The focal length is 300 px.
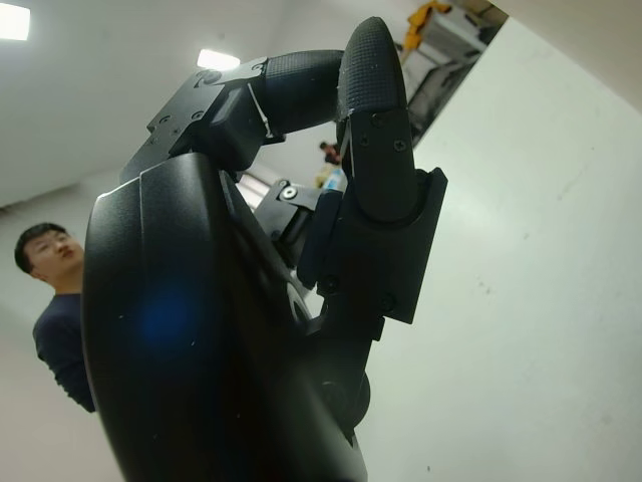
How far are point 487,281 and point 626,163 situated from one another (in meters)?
0.10

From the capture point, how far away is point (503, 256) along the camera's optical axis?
210mm

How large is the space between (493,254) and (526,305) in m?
0.06

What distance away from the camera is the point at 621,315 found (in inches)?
4.80

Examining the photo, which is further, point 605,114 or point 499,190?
point 499,190

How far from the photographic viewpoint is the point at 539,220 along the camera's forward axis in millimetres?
195

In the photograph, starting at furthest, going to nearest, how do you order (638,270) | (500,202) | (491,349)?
(500,202) → (491,349) → (638,270)

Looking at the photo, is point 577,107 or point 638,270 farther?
point 577,107

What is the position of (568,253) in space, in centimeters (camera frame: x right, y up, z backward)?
(13.9, -1.1, -16.1)

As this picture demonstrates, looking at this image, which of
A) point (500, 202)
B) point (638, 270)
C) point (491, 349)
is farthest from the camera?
point (500, 202)

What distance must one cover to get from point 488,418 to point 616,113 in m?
0.20

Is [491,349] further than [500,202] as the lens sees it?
No

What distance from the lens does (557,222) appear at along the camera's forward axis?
7.08 inches

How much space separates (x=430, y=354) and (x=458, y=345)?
1.25 inches

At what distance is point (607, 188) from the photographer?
0.519 ft

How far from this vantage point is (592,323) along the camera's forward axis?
0.431ft

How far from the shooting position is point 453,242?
0.28 m

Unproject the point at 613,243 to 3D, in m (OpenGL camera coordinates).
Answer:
(0.145, -0.005, -0.141)

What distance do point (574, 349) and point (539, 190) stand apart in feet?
0.39

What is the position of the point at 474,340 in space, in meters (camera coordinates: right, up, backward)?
(0.105, -0.070, -0.194)

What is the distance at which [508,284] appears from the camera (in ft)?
0.63

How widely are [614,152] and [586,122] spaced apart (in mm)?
47

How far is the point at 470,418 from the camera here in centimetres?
16.6
